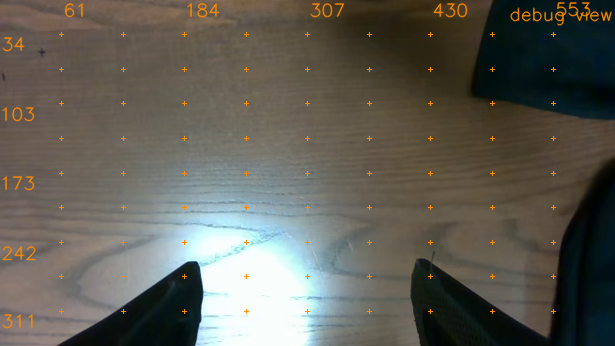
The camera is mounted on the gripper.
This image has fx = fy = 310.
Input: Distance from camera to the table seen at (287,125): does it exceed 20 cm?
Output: Yes.
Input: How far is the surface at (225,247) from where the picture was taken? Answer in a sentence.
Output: The surface at (225,247) appears at a camera distance of 28.1 cm.
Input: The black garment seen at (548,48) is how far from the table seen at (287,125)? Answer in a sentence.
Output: The real-world distance between the table seen at (287,125) and the black garment seen at (548,48) is approximately 22.7 cm.
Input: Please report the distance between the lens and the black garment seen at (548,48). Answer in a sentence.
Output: Along the camera's viewing axis, the black garment seen at (548,48) is 25.8 cm out.
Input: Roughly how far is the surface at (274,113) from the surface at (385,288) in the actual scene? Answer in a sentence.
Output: The surface at (274,113) and the surface at (385,288) are 19.1 cm apart.
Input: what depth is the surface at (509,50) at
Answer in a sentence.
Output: The camera is separated from the surface at (509,50) by 26.2 cm.
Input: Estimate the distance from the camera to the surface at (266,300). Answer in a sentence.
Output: Looking through the camera, the surface at (266,300) is about 28.9 cm away.
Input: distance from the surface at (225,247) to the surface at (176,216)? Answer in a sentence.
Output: Measured in 3D, the distance from the surface at (225,247) to the surface at (176,216) is 5.1 cm.
